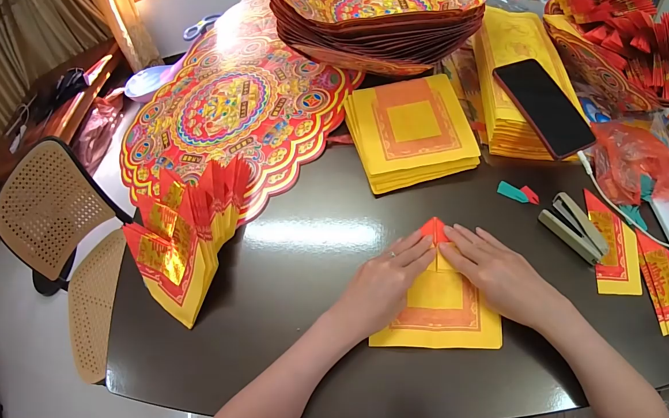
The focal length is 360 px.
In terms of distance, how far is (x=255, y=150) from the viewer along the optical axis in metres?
0.562

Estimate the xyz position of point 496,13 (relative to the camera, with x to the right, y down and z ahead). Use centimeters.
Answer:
(28.6, -39.6, 56.9)

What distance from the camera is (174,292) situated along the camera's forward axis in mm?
448

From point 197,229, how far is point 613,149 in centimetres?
63.2

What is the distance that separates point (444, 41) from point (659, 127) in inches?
19.21

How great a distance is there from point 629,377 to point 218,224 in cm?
53.2

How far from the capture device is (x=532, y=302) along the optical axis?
12.90 inches

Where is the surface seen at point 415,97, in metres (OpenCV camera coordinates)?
(0.120, -0.180, 0.537)

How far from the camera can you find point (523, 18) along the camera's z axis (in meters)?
0.569

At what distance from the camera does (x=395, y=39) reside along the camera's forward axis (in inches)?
18.15

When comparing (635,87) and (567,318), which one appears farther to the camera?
(635,87)

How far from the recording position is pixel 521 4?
0.707m

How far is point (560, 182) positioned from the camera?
1.517 ft

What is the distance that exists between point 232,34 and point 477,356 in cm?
172.9

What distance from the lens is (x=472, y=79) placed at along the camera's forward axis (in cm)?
57.7

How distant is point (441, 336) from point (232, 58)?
26.83 inches

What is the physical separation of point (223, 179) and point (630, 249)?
1.983 feet

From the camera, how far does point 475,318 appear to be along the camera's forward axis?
14.98 inches

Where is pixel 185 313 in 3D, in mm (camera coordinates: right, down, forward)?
(-211, 132, 440)
